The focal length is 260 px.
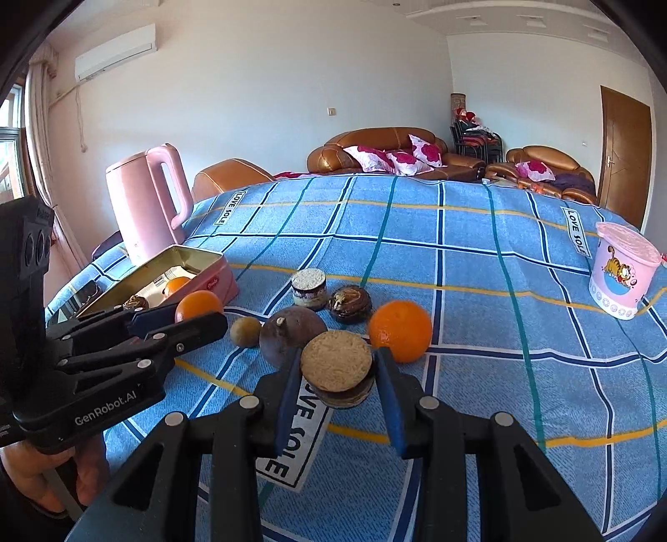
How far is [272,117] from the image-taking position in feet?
6.656

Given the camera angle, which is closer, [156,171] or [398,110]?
[156,171]

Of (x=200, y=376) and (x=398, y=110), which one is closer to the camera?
(x=200, y=376)

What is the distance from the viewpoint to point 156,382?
0.083m

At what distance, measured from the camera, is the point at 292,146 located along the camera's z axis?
2288 millimetres

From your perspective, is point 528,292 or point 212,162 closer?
point 528,292

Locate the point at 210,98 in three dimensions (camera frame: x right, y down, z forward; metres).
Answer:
(-1.122, -1.682, 1.612)

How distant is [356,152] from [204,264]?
225.4 centimetres

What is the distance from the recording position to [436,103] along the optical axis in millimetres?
2987

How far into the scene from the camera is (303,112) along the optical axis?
216.4cm

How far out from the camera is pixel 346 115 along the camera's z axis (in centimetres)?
242.4

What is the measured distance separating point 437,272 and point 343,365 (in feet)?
0.622

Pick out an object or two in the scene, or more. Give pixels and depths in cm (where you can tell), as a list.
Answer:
- small tan fruit (246, 332): 19.9 cm
- large dark purple fruit (292, 336): 16.0 cm
- pink cartoon tub (623, 271)
- pink kettle (146, 204): 36.4 cm

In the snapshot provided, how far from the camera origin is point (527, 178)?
2178mm

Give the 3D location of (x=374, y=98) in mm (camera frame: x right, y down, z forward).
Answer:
(459, -2307, 2478)

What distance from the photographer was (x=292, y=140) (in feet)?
7.397

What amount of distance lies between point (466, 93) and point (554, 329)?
4665mm

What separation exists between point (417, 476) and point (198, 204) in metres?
0.667
